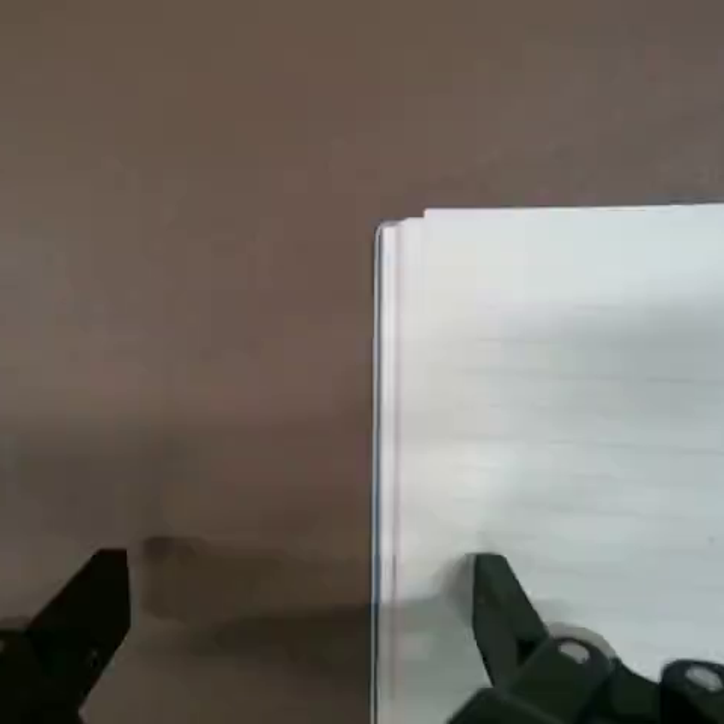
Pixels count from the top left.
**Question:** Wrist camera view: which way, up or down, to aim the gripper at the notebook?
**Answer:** up

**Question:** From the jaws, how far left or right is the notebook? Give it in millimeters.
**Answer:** 70 to the right

